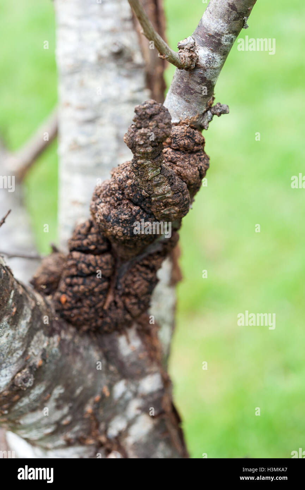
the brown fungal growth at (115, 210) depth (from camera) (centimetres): 43.5
